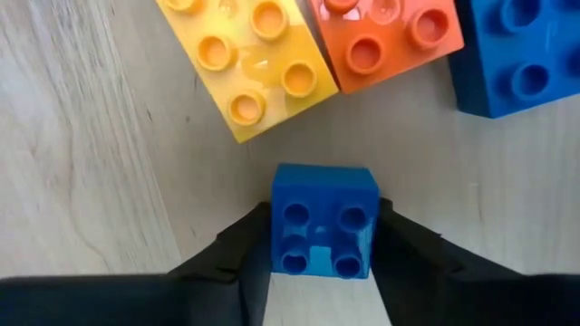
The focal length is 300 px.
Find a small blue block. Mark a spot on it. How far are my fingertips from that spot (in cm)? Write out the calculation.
Where the fingertips would meet: at (319, 215), depth ~ 10.9 cm
Small blue block: at (323, 233), depth ~ 8.7 cm
Forward = object depth - fingertip depth = 8.7 - 10.9 = -2.2 cm
Right of the fingertips ~ -0.1 cm
Down from the fingertips ~ 0.2 cm
Straight-line distance = sqrt(forward**2 + right**2 + down**2) = sqrt((-2.2)**2 + (-0.1)**2 + 0.2**2) = 2.2 cm
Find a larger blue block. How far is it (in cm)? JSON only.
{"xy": [517, 54], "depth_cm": 6.6}
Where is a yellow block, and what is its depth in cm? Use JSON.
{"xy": [249, 59], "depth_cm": 6.8}
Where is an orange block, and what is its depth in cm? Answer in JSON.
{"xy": [385, 36], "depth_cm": 6.5}
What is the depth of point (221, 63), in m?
0.069
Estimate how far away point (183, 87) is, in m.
0.093
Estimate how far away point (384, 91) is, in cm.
8.7
